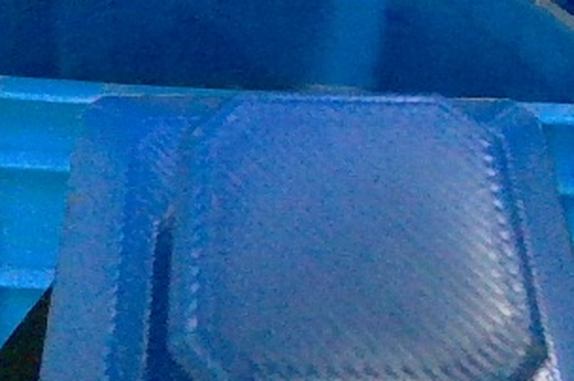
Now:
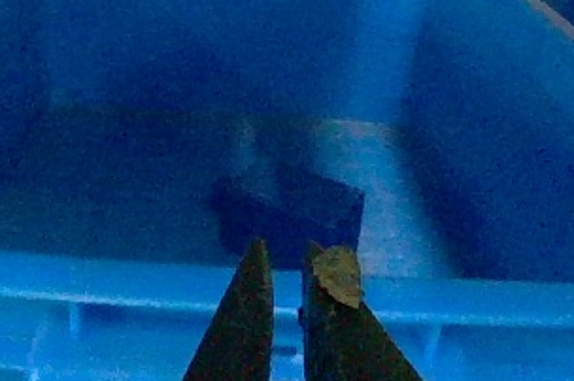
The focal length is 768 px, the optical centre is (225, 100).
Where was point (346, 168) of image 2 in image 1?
hidden
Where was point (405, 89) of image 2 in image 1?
[378, 55]
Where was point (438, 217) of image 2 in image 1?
hidden
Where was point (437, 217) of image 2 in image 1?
hidden
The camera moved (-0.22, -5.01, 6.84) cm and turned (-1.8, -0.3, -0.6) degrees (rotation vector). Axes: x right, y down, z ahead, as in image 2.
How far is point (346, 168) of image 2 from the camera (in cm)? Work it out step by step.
Same point in image 1: hidden, so can't triangulate
Estimated depth ≈ 54.8 cm
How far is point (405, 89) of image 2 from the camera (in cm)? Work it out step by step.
Same point in image 1: (378, 55)
Lens distortion: small
Without the rotation = (378, 55) rotated by (1.8, 0.3, 0.6) degrees = (383, 32)
Disparity in y = 32 − 89 = -57 px
Pixels from centre = 32 − 100 = -68 px
Depth = (focal length × move down − pixels from centre × move ahead) ÷ disparity = (768 × (-5.01) − (-68) × 6.84) ÷ (-57) = (-3847.68 − (-465.12)) ÷ (-57) = -3382.56 ÷ (-57) = 59.3 cm
